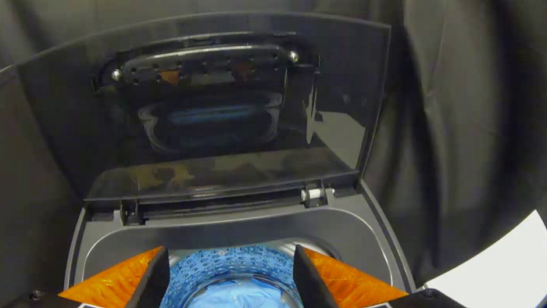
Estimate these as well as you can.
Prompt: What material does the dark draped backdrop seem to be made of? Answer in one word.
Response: Fabric

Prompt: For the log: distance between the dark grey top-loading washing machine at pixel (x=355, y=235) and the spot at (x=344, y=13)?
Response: Straight line: 77.5 cm.

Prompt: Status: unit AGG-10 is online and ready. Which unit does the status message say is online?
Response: Unit AGG-10

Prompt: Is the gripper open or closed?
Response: The gripper is open.

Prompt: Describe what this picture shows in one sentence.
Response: A gripper with orange and black fingers is held over a grey top-loading washing machine with its dark see-through lid raised and something blue inside, in front of dark draped material.

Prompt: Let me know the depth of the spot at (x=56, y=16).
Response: Its depth is about 44.4 cm.

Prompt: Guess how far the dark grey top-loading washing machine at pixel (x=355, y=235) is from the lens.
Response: Its depth is about 28.6 cm.

